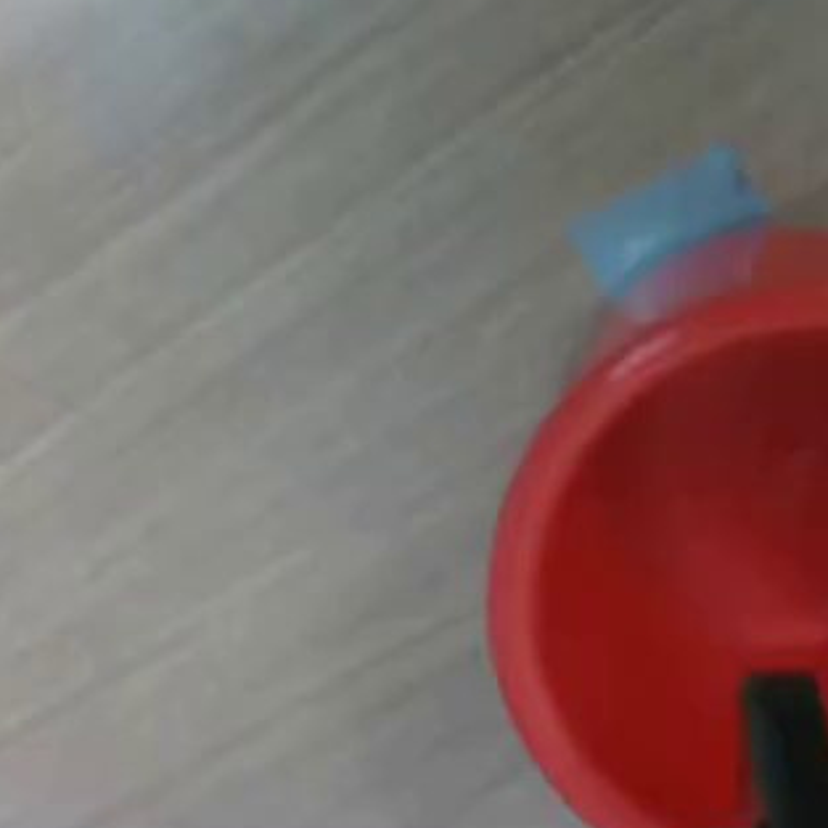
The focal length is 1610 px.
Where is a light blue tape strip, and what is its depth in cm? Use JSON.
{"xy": [704, 199], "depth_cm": 29.3}
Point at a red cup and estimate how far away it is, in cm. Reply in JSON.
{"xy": [810, 464], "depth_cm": 29.8}
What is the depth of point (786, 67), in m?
0.287
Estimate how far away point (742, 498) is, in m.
0.300
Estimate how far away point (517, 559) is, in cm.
23.4
